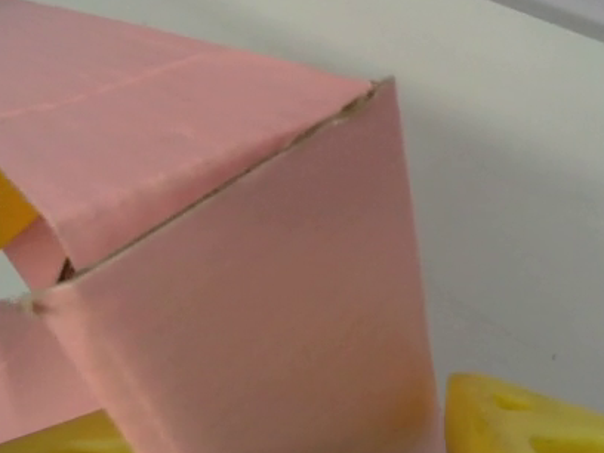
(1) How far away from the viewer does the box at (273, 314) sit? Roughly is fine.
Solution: 68 millimeters.
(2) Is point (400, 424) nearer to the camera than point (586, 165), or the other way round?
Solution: Point (400, 424).
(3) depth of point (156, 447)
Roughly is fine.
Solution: 64 millimeters.
